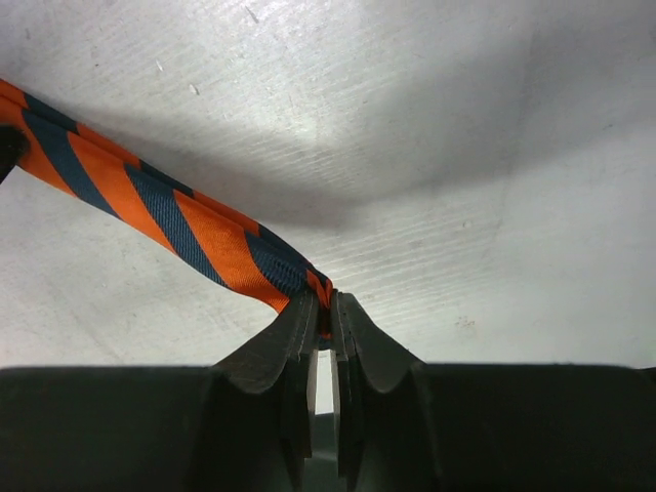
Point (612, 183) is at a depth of 6 inches.
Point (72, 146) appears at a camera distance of 7 inches.
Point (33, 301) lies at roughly 10 inches from the camera.
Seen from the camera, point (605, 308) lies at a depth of 8 inches.
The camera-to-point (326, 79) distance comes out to 6 inches.
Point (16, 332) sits 11 inches from the camera.
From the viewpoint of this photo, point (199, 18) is 6 inches away.
